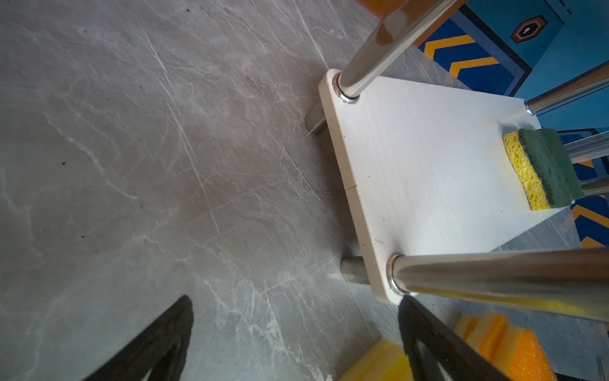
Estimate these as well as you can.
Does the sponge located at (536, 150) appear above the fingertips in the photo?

Yes.

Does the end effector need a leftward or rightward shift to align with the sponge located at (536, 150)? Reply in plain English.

Easy: right.

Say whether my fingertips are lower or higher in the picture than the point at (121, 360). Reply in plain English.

The fingertips are higher in the picture.

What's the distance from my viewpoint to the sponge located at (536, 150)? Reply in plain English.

The camera is 30.8 centimeters from the sponge located at (536, 150).

